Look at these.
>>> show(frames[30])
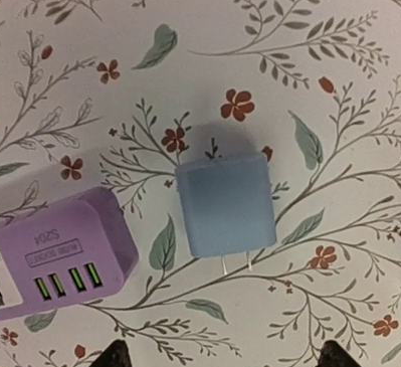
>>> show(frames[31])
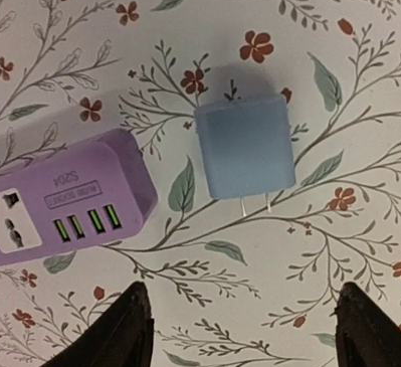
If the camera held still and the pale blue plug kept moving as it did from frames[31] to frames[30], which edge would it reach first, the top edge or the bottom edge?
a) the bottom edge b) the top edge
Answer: a) the bottom edge
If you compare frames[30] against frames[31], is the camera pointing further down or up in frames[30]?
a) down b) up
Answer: b) up
